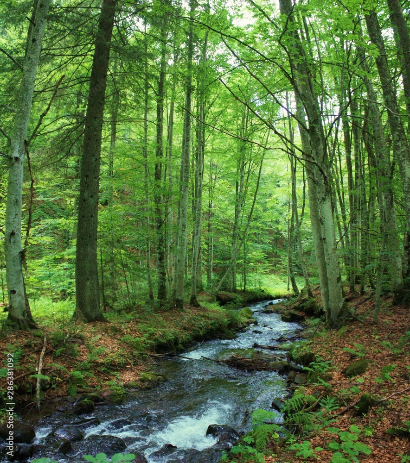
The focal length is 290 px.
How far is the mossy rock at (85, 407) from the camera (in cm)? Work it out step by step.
Edges: (74, 407), (95, 407)
Real span ≈ 32.2 cm
Span in pixels = 95 - 74 = 21 px
Distance from the camera = focal length · real span / span in pixels = 290 · 32.2 / 21 = 444.7 cm
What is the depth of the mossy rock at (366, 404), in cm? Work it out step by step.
Edges: (357, 414), (376, 398)
Real span ≈ 29.7 cm
Span in pixels = √((376 - 357)² + (414 - 398)²) = 25 px
Distance from the camera = focal length · real span / span in pixels = 290 · 29.7 / 25 = 344.5 cm
